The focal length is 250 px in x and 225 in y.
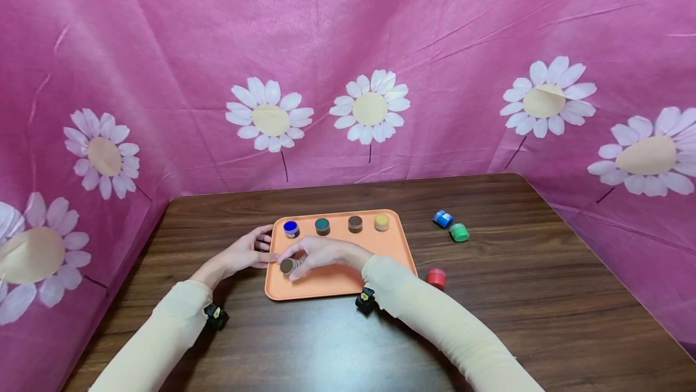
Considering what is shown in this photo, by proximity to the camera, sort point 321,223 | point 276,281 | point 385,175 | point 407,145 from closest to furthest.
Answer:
1. point 276,281
2. point 321,223
3. point 407,145
4. point 385,175

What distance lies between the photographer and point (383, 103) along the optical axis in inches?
22.46

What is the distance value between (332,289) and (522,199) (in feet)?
1.797

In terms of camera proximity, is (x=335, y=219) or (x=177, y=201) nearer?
(x=335, y=219)

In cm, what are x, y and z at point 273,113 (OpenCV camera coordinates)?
(-14.5, -19.1, 52.2)

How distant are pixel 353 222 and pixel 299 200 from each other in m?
0.181

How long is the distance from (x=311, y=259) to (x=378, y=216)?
0.201 metres

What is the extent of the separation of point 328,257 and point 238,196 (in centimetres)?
37.2

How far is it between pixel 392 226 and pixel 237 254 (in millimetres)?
339

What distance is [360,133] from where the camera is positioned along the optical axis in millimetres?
621

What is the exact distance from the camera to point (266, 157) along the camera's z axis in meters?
0.619

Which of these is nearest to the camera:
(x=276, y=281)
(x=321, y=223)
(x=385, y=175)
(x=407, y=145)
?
(x=276, y=281)

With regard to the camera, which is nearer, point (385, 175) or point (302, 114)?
point (302, 114)

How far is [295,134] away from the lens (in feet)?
1.902

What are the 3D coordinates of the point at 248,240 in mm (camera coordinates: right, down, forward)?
(-193, 100, 514)

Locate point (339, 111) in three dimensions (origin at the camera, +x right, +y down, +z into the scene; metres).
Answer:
(-0.006, -0.217, 0.580)

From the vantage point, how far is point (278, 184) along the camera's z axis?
70.9 cm

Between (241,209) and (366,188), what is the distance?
34.4 centimetres

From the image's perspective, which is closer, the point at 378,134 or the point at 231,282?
the point at 231,282

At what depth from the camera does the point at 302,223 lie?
611 mm

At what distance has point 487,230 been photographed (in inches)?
22.82

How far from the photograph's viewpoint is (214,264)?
0.437 metres

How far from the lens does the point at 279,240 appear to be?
1.892 feet
